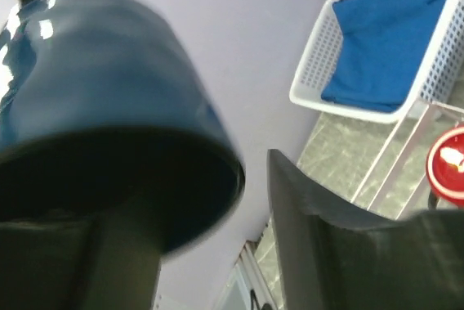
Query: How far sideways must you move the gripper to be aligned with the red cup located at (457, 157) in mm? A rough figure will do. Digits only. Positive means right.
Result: +226
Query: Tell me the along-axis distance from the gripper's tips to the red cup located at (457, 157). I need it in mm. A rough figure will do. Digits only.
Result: 88
